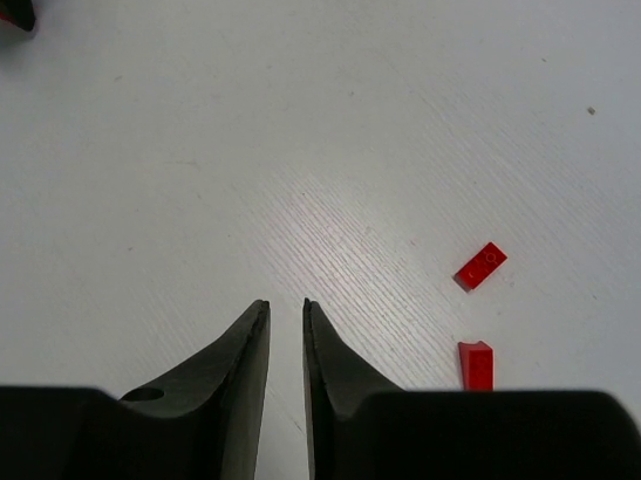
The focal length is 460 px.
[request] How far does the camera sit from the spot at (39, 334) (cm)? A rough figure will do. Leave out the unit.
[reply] 31
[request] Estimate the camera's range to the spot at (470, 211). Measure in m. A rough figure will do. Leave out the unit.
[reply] 0.34
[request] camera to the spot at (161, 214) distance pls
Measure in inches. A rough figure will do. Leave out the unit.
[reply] 13
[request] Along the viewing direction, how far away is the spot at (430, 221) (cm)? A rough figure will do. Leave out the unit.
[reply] 34
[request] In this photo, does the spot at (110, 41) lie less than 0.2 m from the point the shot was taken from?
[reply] No
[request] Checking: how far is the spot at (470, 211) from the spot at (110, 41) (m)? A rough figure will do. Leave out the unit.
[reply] 0.32
